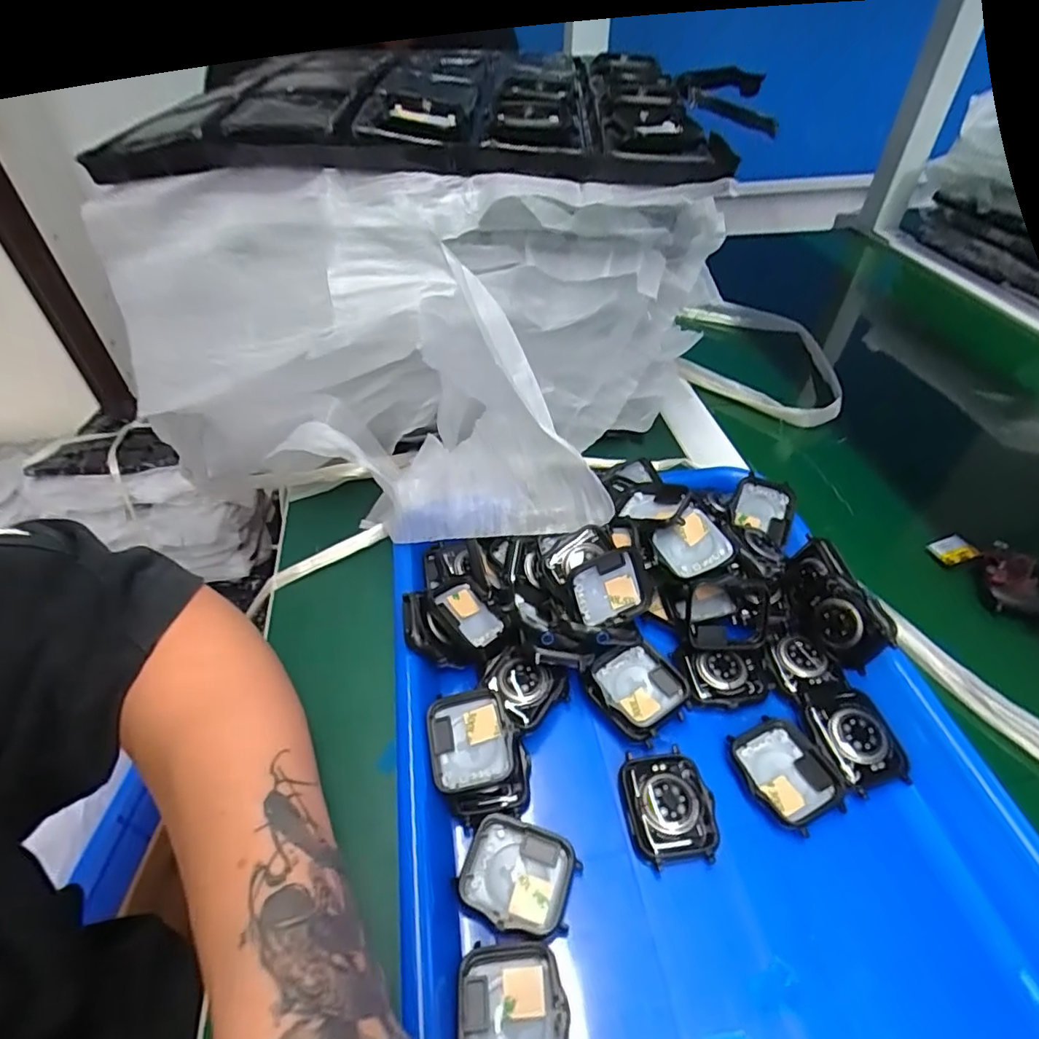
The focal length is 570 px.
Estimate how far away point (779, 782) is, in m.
0.262
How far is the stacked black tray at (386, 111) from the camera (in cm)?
37.1
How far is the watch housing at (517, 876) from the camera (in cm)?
24.0
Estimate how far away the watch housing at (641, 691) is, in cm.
28.7
